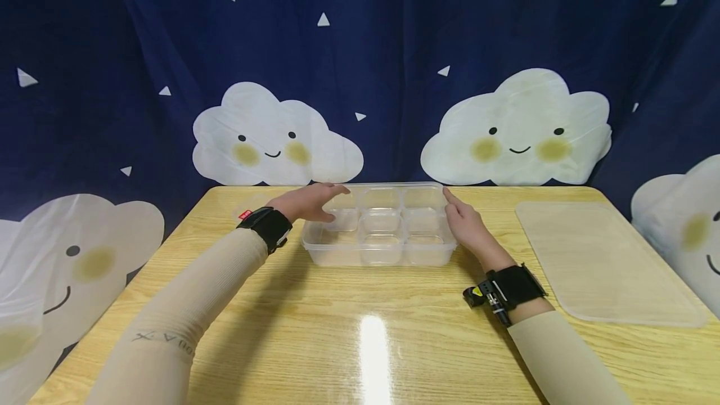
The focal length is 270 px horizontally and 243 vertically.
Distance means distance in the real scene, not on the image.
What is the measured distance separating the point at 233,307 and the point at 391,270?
290 millimetres

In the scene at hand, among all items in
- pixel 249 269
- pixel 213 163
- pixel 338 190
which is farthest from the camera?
pixel 213 163

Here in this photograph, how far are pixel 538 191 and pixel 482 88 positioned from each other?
0.989ft

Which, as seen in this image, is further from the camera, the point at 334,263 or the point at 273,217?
the point at 334,263

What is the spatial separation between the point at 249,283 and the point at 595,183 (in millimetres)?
806

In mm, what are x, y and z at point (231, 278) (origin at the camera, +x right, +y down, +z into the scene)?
(-149, 101, 320)

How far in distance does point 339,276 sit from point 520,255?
1.123ft

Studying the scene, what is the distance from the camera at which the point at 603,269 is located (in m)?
0.467

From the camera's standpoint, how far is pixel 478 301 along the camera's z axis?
425 millimetres

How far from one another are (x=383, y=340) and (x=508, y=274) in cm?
21.3

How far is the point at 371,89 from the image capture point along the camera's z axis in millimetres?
552

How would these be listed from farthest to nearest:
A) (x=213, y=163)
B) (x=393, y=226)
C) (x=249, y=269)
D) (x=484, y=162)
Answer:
(x=213, y=163) > (x=484, y=162) > (x=393, y=226) > (x=249, y=269)

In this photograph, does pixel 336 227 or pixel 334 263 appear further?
pixel 336 227

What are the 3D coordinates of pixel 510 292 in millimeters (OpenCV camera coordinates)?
(209, 136, 367)

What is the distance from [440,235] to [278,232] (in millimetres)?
326

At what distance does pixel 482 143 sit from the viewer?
2.043 feet

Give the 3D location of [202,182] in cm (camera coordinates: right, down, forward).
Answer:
(-42.2, -6.0, 73.8)

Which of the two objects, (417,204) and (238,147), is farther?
(238,147)

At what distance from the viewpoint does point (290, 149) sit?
684 mm

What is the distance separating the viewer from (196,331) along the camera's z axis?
282mm

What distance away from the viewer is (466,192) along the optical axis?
651 mm

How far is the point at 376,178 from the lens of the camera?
691 millimetres

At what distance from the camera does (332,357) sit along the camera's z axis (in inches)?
15.78
